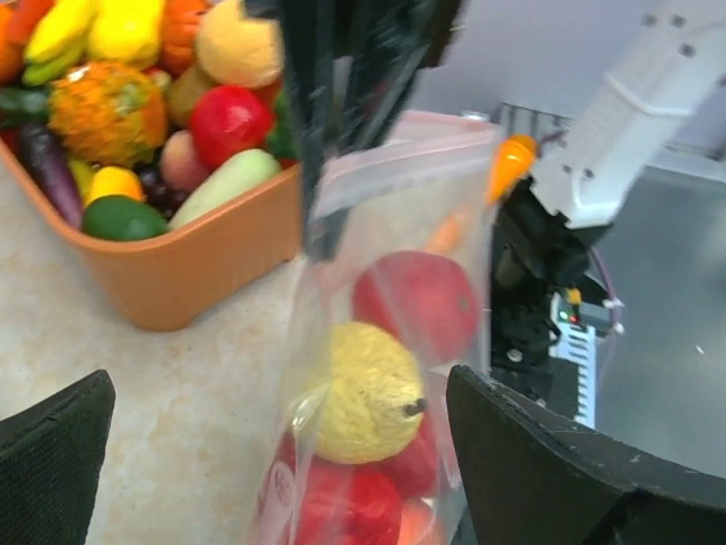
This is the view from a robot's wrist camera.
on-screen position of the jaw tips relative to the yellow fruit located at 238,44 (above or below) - below
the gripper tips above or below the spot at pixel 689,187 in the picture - below
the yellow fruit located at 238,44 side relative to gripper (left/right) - left
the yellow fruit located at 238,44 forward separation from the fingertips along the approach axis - 41.7 centimeters
